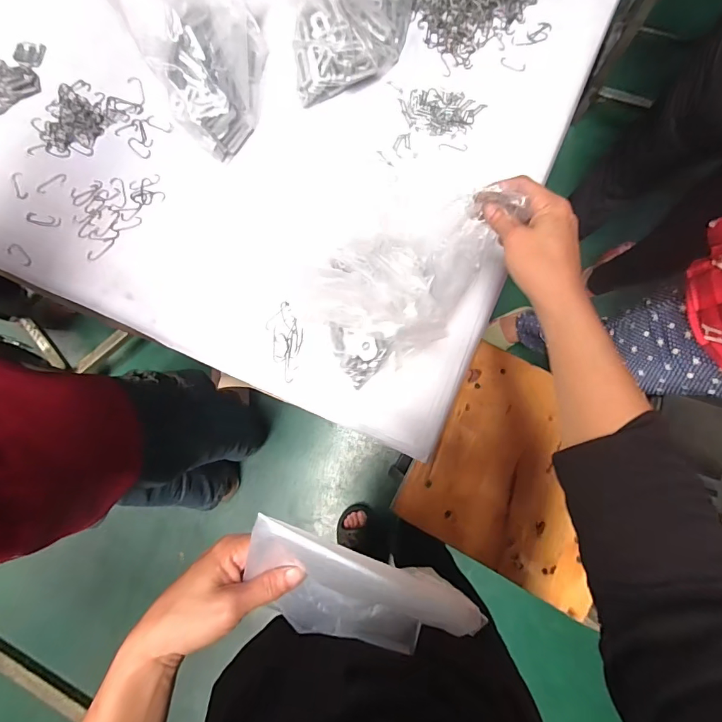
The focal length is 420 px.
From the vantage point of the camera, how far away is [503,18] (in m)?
0.56

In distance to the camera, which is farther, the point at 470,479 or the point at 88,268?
the point at 470,479

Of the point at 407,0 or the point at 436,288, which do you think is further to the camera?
the point at 407,0

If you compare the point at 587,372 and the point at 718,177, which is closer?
the point at 587,372

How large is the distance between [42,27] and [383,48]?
20.66 inches

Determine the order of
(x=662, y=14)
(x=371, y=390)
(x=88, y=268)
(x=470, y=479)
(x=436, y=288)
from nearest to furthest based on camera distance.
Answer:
1. (x=436, y=288)
2. (x=371, y=390)
3. (x=88, y=268)
4. (x=470, y=479)
5. (x=662, y=14)

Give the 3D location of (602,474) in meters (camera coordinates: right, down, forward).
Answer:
(0.160, 0.075, 0.280)

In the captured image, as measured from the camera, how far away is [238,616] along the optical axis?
0.30 m

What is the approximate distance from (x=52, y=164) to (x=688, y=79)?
0.95 m

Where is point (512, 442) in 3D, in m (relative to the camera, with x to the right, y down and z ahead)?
(0.228, 0.122, 0.635)

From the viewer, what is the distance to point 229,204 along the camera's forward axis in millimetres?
551

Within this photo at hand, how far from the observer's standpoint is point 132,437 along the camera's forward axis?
20.87 inches

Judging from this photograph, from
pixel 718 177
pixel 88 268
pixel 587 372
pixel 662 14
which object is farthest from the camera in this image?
pixel 662 14

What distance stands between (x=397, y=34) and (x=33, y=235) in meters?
0.55

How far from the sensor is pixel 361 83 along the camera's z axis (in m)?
0.56

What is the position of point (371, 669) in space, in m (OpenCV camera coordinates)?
(0.008, 0.234, 0.330)

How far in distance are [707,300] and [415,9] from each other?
551mm

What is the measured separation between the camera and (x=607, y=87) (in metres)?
1.18

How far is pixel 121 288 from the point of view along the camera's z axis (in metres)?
0.55

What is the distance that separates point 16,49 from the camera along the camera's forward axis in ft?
2.00

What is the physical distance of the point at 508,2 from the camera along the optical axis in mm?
554

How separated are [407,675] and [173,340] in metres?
0.43

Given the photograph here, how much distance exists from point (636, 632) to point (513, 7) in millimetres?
712
